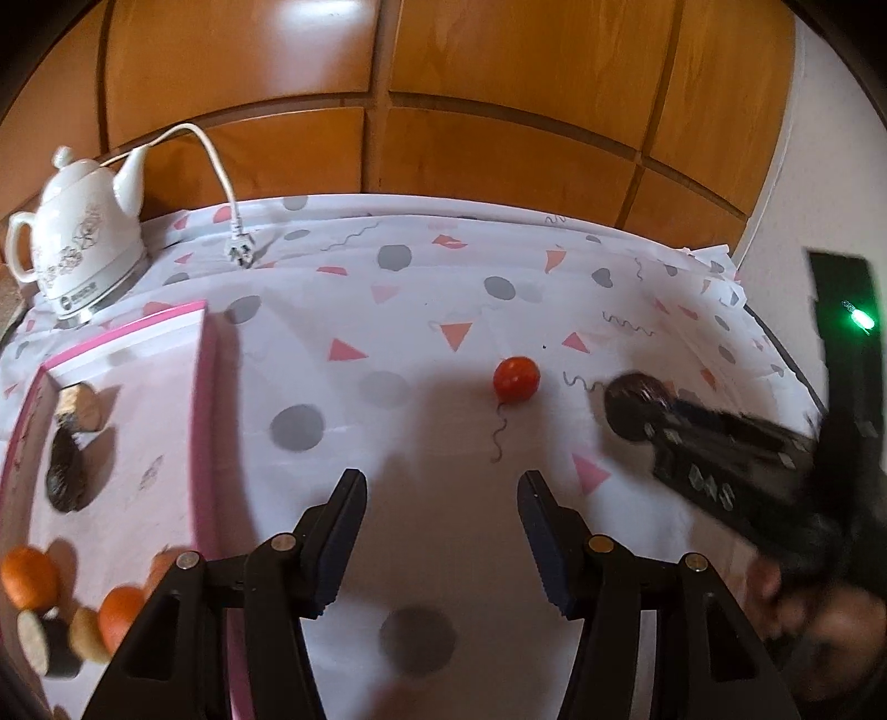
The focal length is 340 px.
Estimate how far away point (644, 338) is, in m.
0.293
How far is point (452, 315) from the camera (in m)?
0.261
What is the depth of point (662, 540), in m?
0.151
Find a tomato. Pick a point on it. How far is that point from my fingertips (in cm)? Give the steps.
Where the fingertips would meet: pixel (440, 474), depth ≈ 13.1 cm
Tomato: pixel (515, 380), depth ≈ 19.7 cm
Forward = object depth - fingertip depth = 19.7 - 13.1 = 6.6 cm
Right of the fingertips ≈ 4.4 cm
Down from the fingertips ≈ -3.8 cm
Straight-line distance = √(forward² + right² + down²) = √(6.6² + 4.4² + (-3.8)²) = 8.8 cm
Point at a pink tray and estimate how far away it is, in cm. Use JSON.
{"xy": [203, 389], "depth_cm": 15.2}
